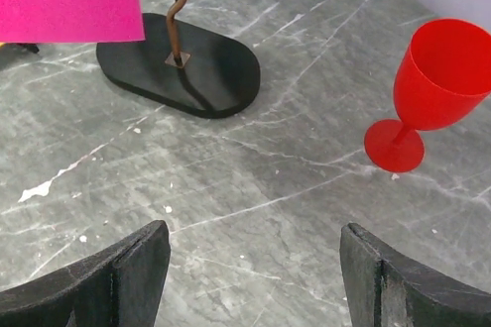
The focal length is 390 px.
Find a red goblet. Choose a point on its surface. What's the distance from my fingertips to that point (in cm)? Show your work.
Where the fingertips would meet: at (261, 226), depth ≈ 14.9 cm
Red goblet: at (452, 66), depth ≈ 37.4 cm
Ahead = object depth - fingertip depth = 37.4 - 14.9 = 22.5 cm
Right of the fingertips ≈ 18.0 cm
Down from the fingertips ≈ -12.9 cm
Distance = sqrt(ahead^2 + right^2 + down^2) = sqrt(22.5^2 + 18.0^2 + (-12.9)^2) = 31.6 cm
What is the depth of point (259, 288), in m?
0.41
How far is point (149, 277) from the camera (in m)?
0.12
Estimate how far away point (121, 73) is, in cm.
48.8
